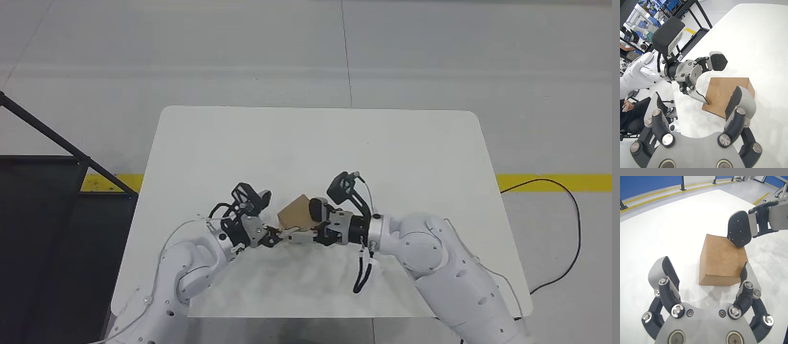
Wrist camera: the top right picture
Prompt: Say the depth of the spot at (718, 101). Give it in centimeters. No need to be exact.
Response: 17 cm

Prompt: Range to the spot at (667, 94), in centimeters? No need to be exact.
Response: 151 cm

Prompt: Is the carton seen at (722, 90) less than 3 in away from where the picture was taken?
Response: no

